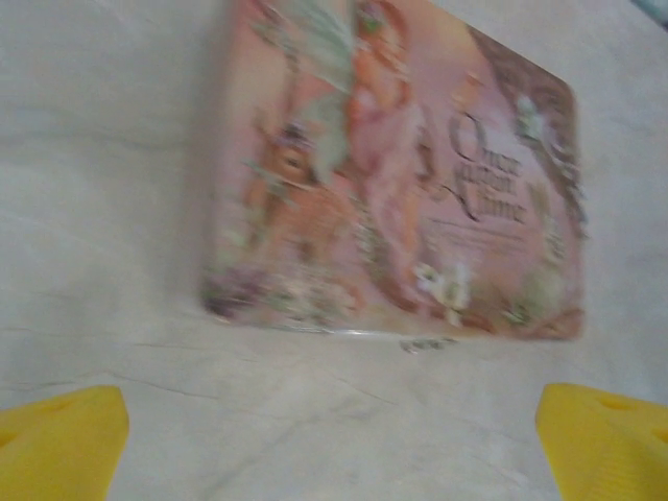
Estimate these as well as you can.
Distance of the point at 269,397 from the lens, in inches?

About 9.4 inches.

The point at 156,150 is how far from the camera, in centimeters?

Around 22.1 centimeters.

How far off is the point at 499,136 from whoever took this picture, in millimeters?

About 238 millimeters from the camera.

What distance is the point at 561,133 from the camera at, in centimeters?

It's about 27.2 centimeters away.

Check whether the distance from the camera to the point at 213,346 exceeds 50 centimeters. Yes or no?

no

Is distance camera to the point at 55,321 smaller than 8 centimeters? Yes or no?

no

